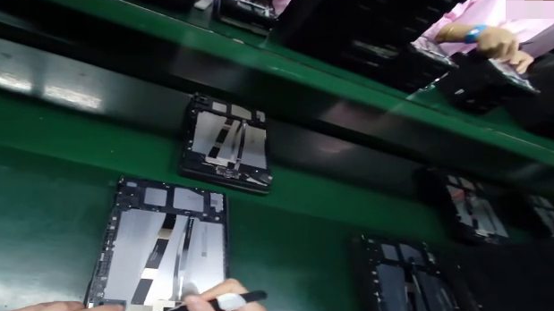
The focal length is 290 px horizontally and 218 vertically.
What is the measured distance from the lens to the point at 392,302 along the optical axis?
0.42 metres

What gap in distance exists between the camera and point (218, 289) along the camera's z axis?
229 millimetres

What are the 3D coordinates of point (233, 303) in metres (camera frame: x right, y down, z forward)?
(-0.031, 0.167, 0.223)

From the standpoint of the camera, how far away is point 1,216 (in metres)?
0.23

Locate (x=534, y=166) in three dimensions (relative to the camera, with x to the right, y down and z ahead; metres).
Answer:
(0.896, 0.093, 1.460)

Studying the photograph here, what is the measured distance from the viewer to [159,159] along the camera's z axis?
423mm

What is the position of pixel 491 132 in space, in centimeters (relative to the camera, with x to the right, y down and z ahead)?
(70.6, -7.2, 138.3)

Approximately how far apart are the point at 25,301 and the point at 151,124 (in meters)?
0.39

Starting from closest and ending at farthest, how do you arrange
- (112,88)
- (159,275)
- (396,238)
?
1. (159,275)
2. (112,88)
3. (396,238)

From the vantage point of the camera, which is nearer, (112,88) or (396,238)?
(112,88)

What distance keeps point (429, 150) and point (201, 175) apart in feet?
3.56

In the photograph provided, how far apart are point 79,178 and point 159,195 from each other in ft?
0.38

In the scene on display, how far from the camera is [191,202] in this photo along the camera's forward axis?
357 millimetres

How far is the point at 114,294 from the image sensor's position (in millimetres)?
216

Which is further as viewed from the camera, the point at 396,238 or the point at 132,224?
the point at 396,238

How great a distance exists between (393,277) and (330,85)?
2.310ft

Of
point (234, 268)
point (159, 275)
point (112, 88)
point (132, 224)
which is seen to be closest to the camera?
point (159, 275)

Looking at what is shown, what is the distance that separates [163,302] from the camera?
23.9 centimetres

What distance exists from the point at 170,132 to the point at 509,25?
4.196 ft

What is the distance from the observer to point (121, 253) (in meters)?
0.25

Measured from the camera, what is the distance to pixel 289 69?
0.90 meters

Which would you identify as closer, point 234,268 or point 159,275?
point 159,275

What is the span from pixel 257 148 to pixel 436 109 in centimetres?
92.4
